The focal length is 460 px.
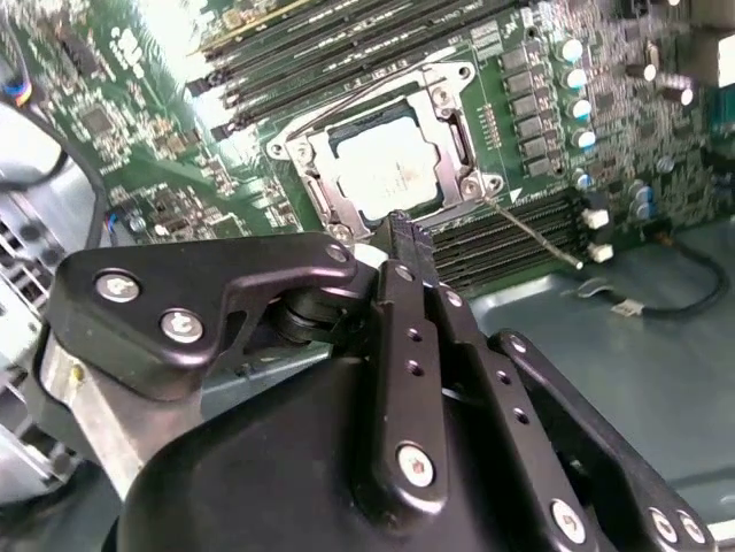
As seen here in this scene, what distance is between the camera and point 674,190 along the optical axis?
230 millimetres

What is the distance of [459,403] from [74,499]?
256 millimetres

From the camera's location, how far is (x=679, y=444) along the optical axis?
14.9cm

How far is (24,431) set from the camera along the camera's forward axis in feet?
0.72

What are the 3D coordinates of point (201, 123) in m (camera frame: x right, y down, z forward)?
(-0.078, -0.071, 0.216)

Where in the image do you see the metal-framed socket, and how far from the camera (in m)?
(458, 125), 0.213 m

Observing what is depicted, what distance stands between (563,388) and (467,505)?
4.9 centimetres

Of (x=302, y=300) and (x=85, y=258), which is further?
(x=302, y=300)

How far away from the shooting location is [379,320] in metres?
0.10

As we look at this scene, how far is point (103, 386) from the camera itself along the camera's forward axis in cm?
6.8

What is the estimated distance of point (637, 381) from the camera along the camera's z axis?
0.18 m

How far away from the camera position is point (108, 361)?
0.07 meters

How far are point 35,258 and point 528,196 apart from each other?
0.27m

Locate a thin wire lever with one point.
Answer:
(534, 236)

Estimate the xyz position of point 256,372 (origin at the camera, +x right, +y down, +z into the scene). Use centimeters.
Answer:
(-6.8, 6.2, 28.7)

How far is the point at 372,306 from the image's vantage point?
10.6cm

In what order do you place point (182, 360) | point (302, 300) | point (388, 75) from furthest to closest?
point (388, 75) > point (302, 300) > point (182, 360)

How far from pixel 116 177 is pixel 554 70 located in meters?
0.22

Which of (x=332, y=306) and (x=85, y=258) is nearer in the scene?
(x=85, y=258)
